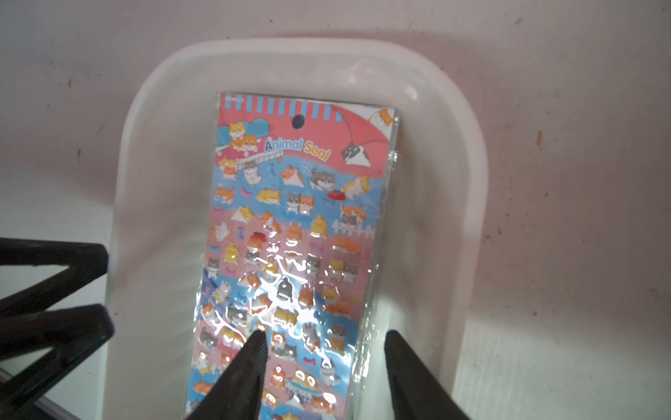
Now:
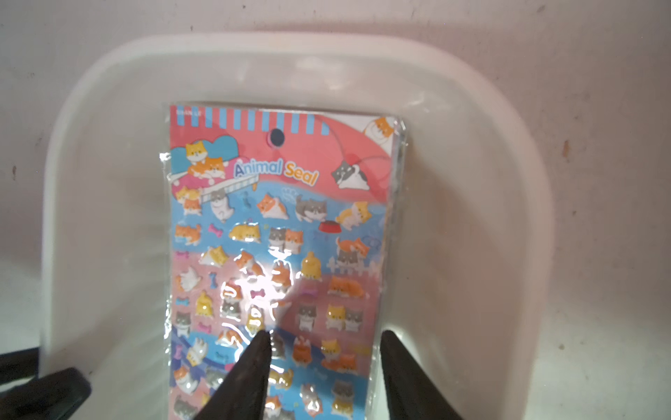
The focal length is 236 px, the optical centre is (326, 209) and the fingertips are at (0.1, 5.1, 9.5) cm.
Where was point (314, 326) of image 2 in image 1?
[318, 275]
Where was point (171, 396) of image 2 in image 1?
[198, 327]
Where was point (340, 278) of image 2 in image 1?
[342, 237]
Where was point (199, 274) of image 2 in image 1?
[229, 227]
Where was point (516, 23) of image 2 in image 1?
[497, 34]
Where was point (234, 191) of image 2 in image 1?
[263, 162]
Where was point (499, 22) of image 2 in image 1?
[483, 32]
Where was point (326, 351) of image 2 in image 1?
[326, 297]
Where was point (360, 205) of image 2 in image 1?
[362, 178]
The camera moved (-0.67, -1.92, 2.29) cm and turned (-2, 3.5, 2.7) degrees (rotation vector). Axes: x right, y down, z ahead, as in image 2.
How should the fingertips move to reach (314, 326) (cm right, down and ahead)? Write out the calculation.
Same point in image 1: (318, 275)
Lens distortion: small
Without the rotation = (318, 275) rotated by (2, -3.5, -2.7) degrees = (307, 267)
Disparity in y = 267 − 326 = -59 px
Pixels from centre = 267 − 209 = 58 px
Depth = (focal length × move down − pixels from centre × move ahead) / disparity = (236 × (-1.92) − 58 × 2.29) / (-59) = (-453.12 − 132.82) / (-59) = -585.94 / (-59) = 9.9 cm
Right of the camera ≈ -0.5 cm
Down from the camera ≈ 4.6 cm
Offset = (right, down, depth) − fingertips = (-0.5, 4.6, 9.9) − (0.1, 5.1, 9.5) = (-0.6, -0.5, 0.4) cm
If I closed now, would that point be between the fingertips? maybe
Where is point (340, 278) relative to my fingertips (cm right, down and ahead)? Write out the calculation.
Same point in image 1: (342, 237)
Lens distortion: small
Without the rotation = (342, 237) rotated by (2, -3.5, -2.7) degrees = (329, 228)
Disparity in y = 228 − 278 = -50 px
Pixels from centre = 228 − 209 = 19 px
Depth = (focal length × move down − pixels from centre × move ahead) / disparity = (236 × (-1.92) − 19 × 2.29) / (-50) = (-453.12 − 43.51) / (-50) = -496.63 / (-50) = 9.9 cm
Right of the camera ≈ 0.6 cm
Down from the camera ≈ 2.7 cm
Offset = (right, down, depth) − fingertips = (0.6, 2.7, 9.9) − (0.1, 5.1, 9.5) = (0.5, -2.4, 0.4) cm
If I closed now, would that point be between the fingertips? no
